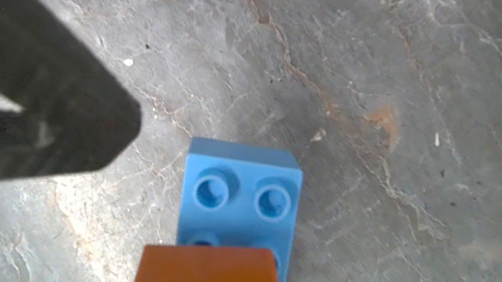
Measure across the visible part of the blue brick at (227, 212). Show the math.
Physical span ≈ 3.1 cm
Endpoints: (181, 205), (295, 223)
Span in pixels = sqrt((295 - 181)^2 + (223 - 205)^2) = 115 px
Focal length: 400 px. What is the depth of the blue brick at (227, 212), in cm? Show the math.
Depth = focal length * physical span / span in pixels = 400 * 3.1 / 115 = 10.8 cm
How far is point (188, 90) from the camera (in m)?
0.18
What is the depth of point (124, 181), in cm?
18.9
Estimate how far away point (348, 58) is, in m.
0.18
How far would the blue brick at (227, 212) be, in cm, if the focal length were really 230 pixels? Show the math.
Depth = focal length * physical span / span in pixels = 230 * 3.1 / 115 = 6.2 cm
